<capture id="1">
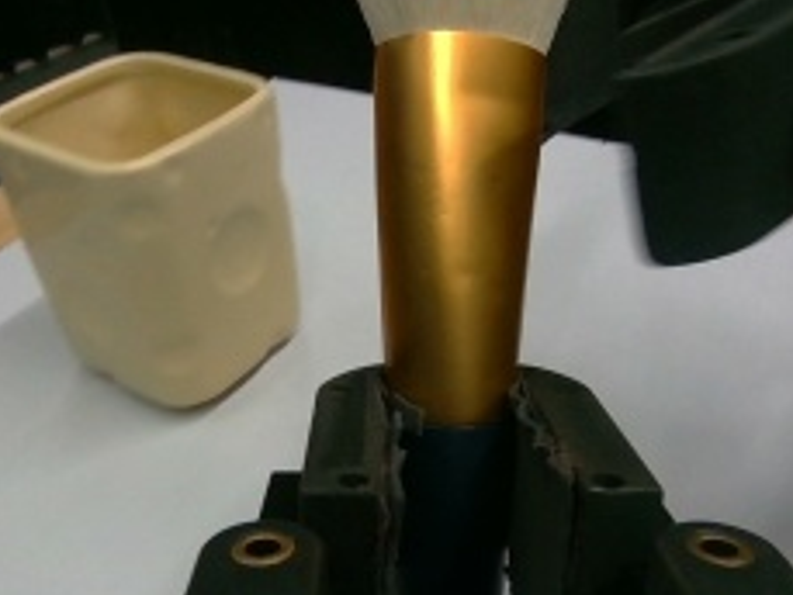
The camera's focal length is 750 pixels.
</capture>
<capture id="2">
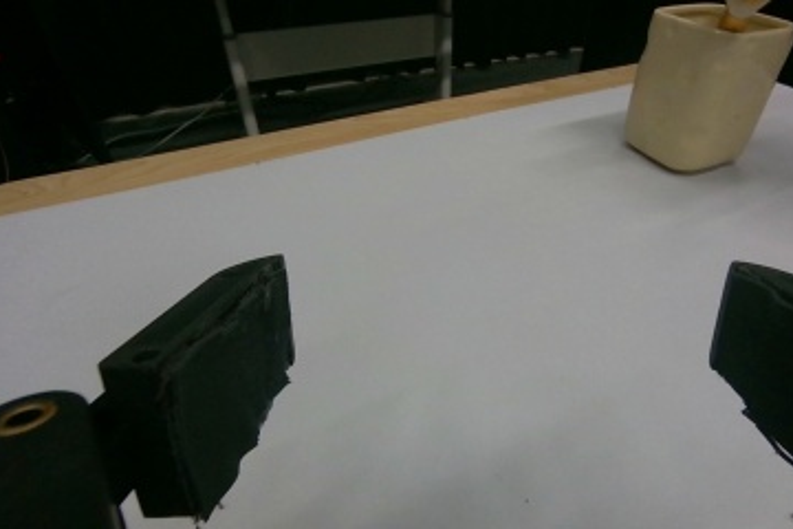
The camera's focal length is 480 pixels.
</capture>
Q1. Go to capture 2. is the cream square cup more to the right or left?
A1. right

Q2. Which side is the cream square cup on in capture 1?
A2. left

